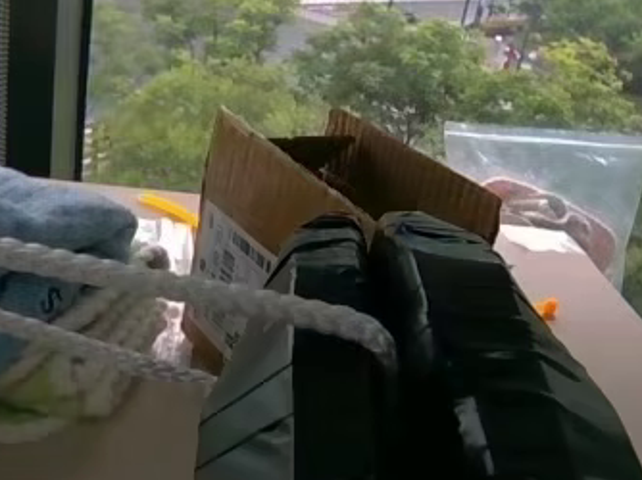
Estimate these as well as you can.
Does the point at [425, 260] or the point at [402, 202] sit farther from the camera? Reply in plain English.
Checking the point at [425, 260] against the point at [402, 202], the farther from the camera turns out to be the point at [402, 202].
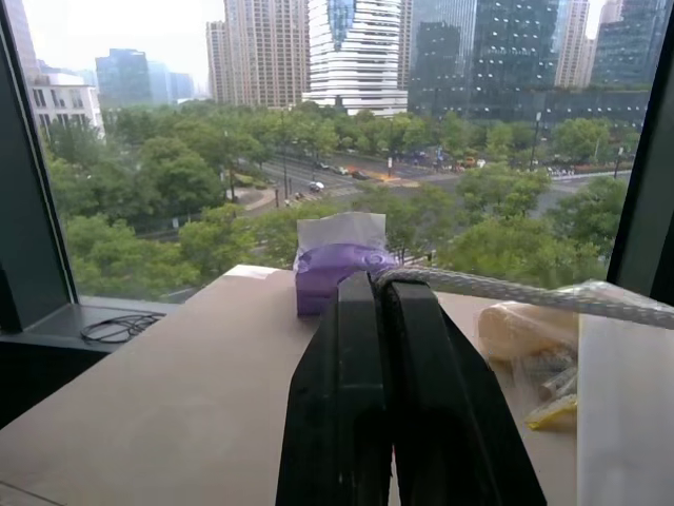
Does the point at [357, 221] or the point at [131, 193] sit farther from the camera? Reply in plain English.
Checking the point at [357, 221] against the point at [131, 193], the farther from the camera turns out to be the point at [131, 193].
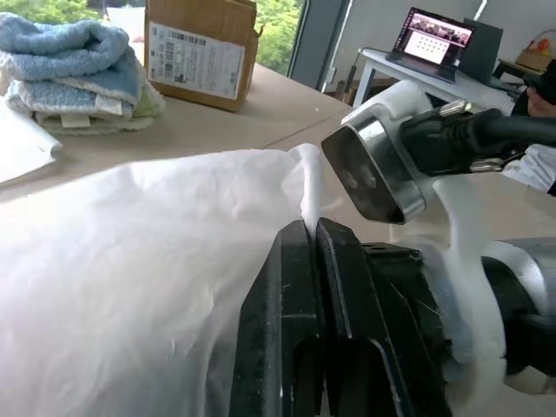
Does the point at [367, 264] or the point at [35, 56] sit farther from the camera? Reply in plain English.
Checking the point at [367, 264] against the point at [35, 56], the farther from the camera turns out to be the point at [35, 56].
